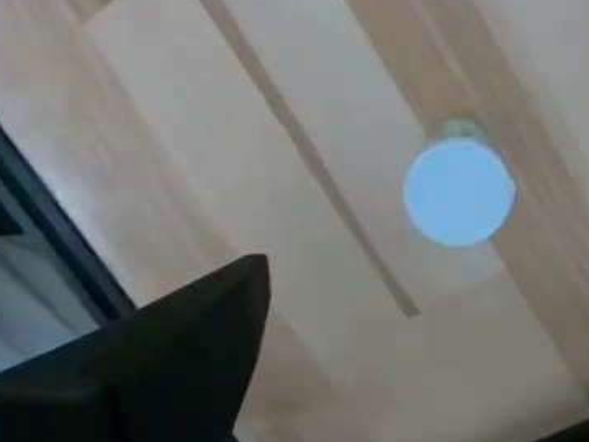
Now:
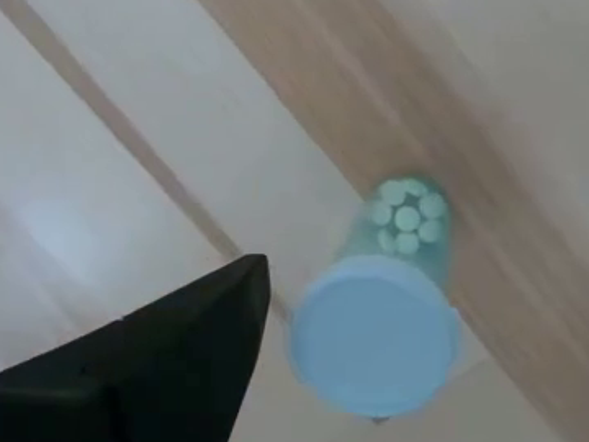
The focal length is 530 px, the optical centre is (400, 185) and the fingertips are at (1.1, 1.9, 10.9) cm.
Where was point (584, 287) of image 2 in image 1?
[587, 228]
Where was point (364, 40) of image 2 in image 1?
[446, 13]
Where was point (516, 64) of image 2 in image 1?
[553, 41]
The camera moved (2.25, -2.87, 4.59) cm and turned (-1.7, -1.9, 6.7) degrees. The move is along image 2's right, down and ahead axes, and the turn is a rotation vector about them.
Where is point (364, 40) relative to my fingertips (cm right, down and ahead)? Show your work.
Match in image 1: (446, 13)
Lens distortion: small
Corrected for the turn = (446, 13) rotated by (1.7, 1.9, -6.7) degrees = (443, -10)
Parallax in x = 443 - 364 = 79 px
Pixels from centre = 443 - 400 = 43 px
Depth = (focal length * move right - pixels from centre * move ahead) / parallax = (530 * 2.25 - 43 * 4.59) / 79 = (1192.5 - 197.37) / 79 = 995.13 / 79 = 12.6 cm
Right of the camera = (x - centre x) * depth / focal length = (364 - 400) * 12.6 / 530 = -0.9 cm
Down from the camera = (y - centre y) * depth / focal length = (40 - 185) * 12.6 / 530 = -3.4 cm
Offset = (right, down, depth) - fingertips = (-0.9, -3.4, 12.6) - (1.1, 1.9, 10.9) = (-2.0, -5.3, 1.7) cm
Would the fingertips close on that exact spot? no
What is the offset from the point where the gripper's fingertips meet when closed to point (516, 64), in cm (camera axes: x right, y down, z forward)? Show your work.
Match in image 1: (553, 41)
Lens distortion: small
Corrected for the turn = (553, 41) rotated by (1.7, 1.9, -6.7) degrees = (554, 4)
Parallax in y = 4 - 64 = -60 px
Pixels from centre = 4 - 185 = -181 px
Depth = (focal length * move down - pixels from centre * move ahead) / parallax = (530 * (-2.87) - (-181) * 4.59) / (-60) = (-1521.1 - (-830.79)) / (-60) = -690.31 / (-60) = 11.5 cm
Right of the camera = (x - centre x) * depth / focal length = (516 - 400) * 11.5 / 530 = 2.5 cm
Down from the camera = (y - centre y) * depth / focal length = (64 - 185) * 11.5 / 530 = -2.6 cm
Offset = (right, down, depth) - fingertips = (2.5, -2.6, 11.5) - (1.1, 1.9, 10.9) = (1.4, -4.5, 0.6) cm
Would the fingertips close on that exact spot? no
